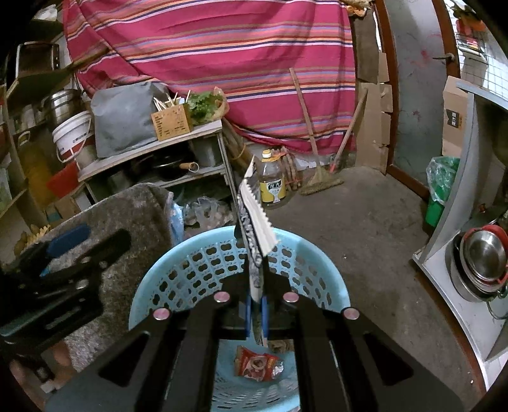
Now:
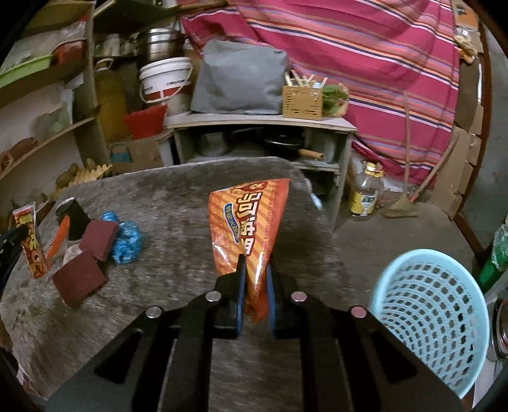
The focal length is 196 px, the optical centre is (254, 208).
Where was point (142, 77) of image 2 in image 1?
[54, 140]
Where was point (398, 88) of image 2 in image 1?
[282, 68]
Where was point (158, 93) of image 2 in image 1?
[69, 152]
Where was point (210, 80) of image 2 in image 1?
[102, 128]
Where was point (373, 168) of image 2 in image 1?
[269, 154]
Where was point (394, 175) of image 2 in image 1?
[306, 152]
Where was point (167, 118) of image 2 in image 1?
[81, 171]
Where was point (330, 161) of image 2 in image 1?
[215, 164]
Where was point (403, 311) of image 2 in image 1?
hidden
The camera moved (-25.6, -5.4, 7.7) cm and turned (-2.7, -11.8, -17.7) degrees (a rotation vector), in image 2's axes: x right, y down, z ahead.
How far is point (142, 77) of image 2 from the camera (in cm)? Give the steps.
In image 1: (54, 140)
Lens distortion: too large to triangulate
Estimated depth: about 74.5 cm
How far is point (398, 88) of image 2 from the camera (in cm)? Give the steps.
In image 1: (282, 68)
Lens distortion: too large to triangulate
Estimated depth: about 77.2 cm
